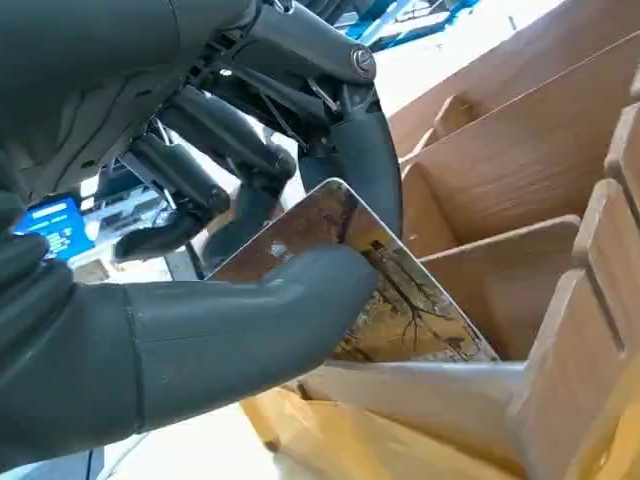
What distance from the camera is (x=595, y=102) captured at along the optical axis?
5.57 inches

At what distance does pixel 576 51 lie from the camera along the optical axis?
174mm

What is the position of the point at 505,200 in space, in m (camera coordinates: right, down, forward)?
(0.081, -0.017, 0.183)

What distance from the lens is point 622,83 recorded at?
0.437 ft

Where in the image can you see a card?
[395, 301]

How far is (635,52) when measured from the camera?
12.7cm

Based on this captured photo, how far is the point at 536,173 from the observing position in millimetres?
168

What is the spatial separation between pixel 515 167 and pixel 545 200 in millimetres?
18

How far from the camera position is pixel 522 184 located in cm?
17.4

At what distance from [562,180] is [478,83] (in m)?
0.080

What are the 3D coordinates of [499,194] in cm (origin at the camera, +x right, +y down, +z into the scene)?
(7.9, -2.0, 18.3)

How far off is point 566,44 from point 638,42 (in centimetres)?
5.7

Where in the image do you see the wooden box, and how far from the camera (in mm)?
[536, 201], 173 mm

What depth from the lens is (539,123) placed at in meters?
0.159

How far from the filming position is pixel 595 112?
143 millimetres
